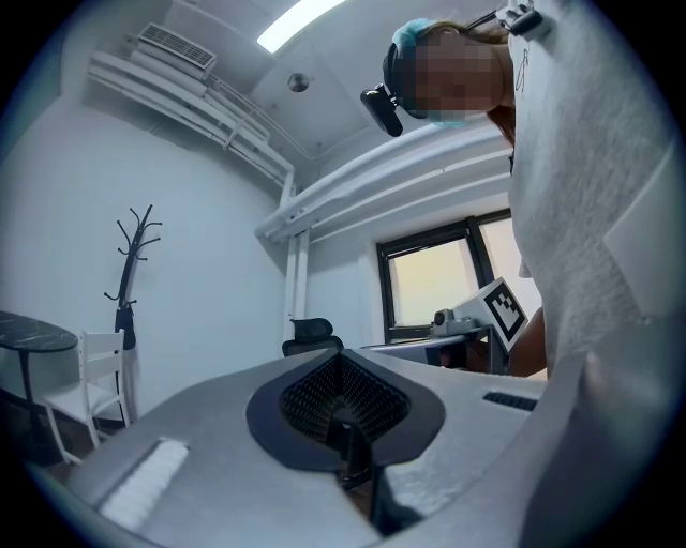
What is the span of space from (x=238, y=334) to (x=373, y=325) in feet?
4.181

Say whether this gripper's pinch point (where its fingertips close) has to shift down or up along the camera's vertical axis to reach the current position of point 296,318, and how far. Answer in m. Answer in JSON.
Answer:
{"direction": "down", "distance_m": 0.409}

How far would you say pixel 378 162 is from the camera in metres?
0.957

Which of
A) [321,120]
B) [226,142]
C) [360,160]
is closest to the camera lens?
[360,160]

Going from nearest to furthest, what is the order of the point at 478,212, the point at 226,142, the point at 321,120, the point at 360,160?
the point at 360,160 < the point at 478,212 < the point at 226,142 < the point at 321,120

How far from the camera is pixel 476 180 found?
97.7 cm

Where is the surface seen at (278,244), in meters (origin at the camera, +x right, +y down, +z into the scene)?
(-0.805, -0.327, 2.016)

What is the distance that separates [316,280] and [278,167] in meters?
1.474

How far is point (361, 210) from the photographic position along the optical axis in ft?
4.954

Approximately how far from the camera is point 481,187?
946 mm

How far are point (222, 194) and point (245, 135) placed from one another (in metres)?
0.680

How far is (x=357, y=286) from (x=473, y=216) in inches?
48.03

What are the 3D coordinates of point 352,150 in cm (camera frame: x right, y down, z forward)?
(15.1, -151.7, 178.3)

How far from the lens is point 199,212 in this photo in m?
1.246

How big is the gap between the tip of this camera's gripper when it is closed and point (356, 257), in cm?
142.0

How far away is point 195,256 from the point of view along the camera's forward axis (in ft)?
3.870

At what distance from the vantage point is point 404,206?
1.333 metres

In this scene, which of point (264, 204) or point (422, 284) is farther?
point (264, 204)

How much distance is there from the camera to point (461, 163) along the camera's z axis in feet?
3.019

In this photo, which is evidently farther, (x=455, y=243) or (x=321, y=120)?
(x=321, y=120)

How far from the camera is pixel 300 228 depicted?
1.662 meters

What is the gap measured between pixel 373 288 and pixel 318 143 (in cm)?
210.7

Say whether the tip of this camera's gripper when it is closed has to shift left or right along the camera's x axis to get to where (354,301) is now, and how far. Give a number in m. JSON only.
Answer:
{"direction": "right", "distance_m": 0.115}

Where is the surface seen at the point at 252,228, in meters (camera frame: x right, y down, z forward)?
(-1.027, -0.484, 1.737)

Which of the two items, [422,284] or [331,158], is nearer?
[422,284]

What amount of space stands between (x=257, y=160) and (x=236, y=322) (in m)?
1.787

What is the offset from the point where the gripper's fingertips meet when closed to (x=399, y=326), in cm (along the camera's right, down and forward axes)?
(53.6, 47.7, 129.2)
